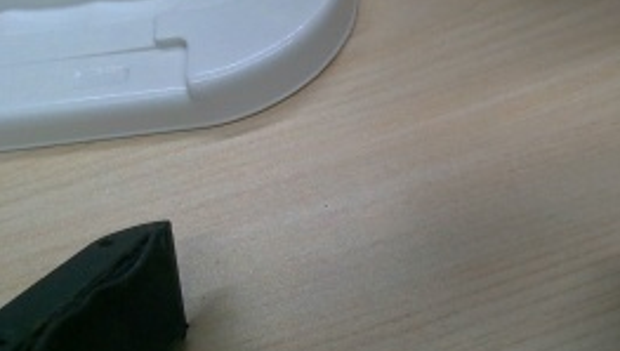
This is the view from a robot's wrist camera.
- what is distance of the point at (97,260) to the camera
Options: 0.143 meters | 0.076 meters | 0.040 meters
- 0.076 meters
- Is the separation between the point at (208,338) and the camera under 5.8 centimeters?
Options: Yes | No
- No
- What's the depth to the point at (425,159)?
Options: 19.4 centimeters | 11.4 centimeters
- 11.4 centimeters
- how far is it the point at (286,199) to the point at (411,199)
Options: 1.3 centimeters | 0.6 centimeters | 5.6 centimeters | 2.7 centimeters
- 2.7 centimeters
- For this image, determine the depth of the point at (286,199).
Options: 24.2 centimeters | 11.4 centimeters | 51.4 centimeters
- 11.4 centimeters
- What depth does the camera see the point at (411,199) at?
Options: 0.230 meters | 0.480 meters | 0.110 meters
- 0.110 meters
